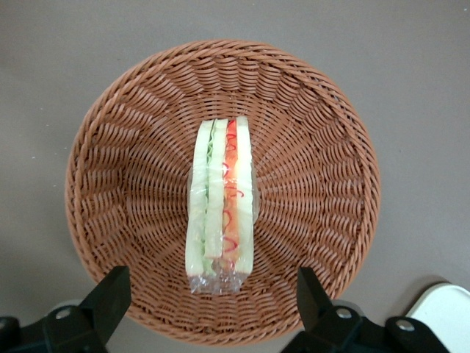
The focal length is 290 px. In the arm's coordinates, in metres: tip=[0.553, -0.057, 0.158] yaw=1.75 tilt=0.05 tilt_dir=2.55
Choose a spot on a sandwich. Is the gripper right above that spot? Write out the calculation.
Sandwich: pixel (221, 213)
Where the gripper would land: (217, 249)
Gap right in the picture ~ 0.003 m
Gap up in the picture ~ 0.022 m
Picture right, in the arm's axes = (cos(yaw), sin(yaw)) = (cos(1.75), sin(1.75)) = (-0.178, 0.984)
Picture up, in the arm's axes = (-sin(yaw), cos(yaw)) = (-0.984, -0.178)
Move = gap right * picture right + gap up * picture up = 0.003 * (-0.178, 0.984) + 0.022 * (-0.984, -0.178) = (-0.022, -0.001) m
Goal = tip + move = (0.553, -0.057) + (-0.022, -0.001) = (0.531, -0.058) m
Distance to move = sqrt((-0.022)**2 + (-0.001)**2) = 0.022 m
Lined up (within 0.02 m)? 0.022 >= 0.02, so no
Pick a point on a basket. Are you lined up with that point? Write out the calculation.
Basket: pixel (111, 147)
Where the gripper would land: (217, 249)
Gap right in the picture ~ -0.104 m
Gap up in the picture ~ 0.070 m
Picture right, in the arm's axes = (cos(yaw), sin(yaw)) = (cos(1.75), sin(1.75)) = (-0.178, 0.984)
Picture up, in the arm's axes = (-sin(yaw), cos(yaw)) = (-0.984, -0.178)
Move = gap right * picture right + gap up * picture up = -0.104 * (-0.178, 0.984) + 0.070 * (-0.984, -0.178) = (-0.050, -0.115) m
Goal = tip + move = (0.553, -0.057) + (-0.050, -0.115) = (0.503, -0.172) m
Distance to move = sqrt((-0.050)**2 + (-0.115)**2) = 0.125 m
Lined up (within 0.02 m)? 0.125 >= 0.02, so no
